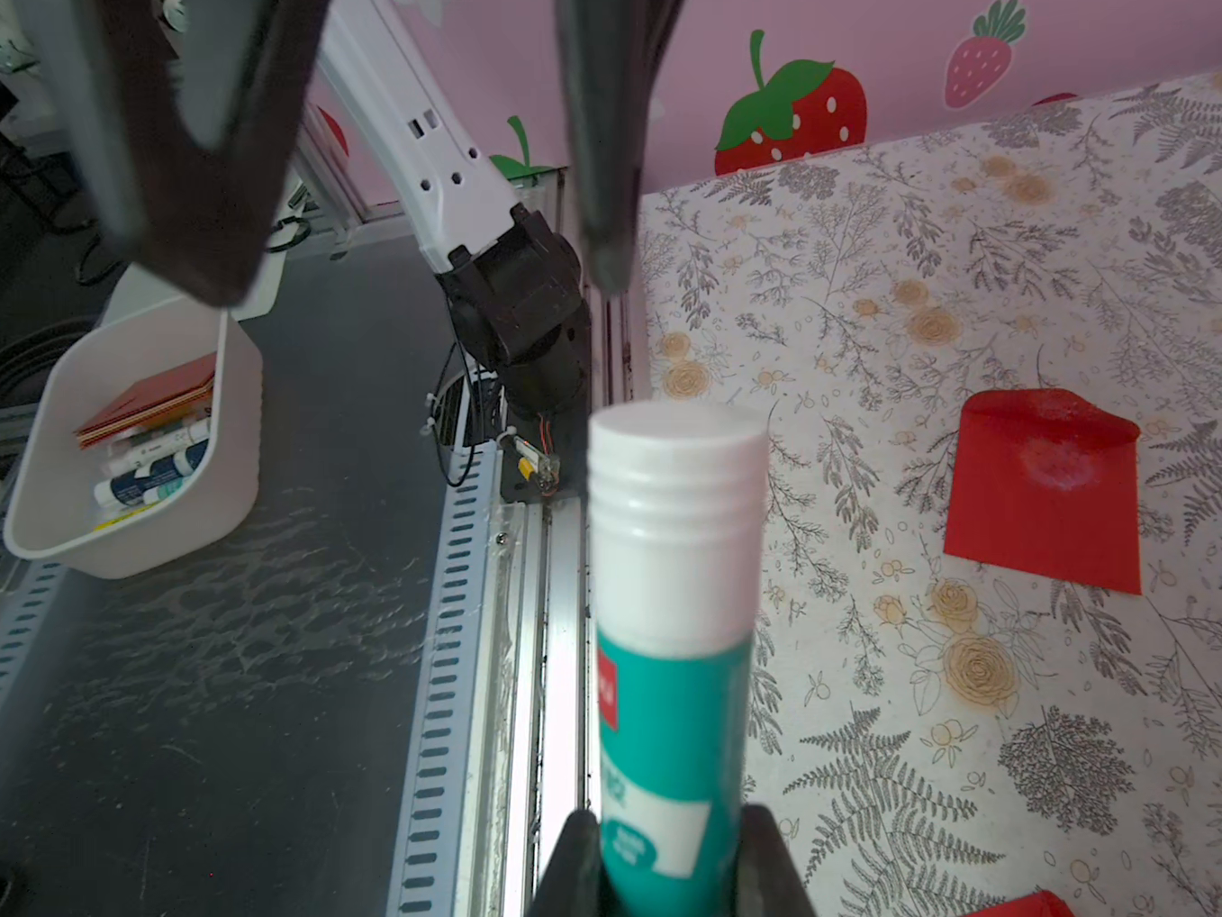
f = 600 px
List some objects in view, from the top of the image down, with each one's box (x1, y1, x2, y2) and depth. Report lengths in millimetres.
1. white plastic bin: [4, 298, 262, 578], 443 mm
2. red envelope: [76, 352, 217, 449], 496 mm
3. red envelope: [944, 389, 1141, 595], 390 mm

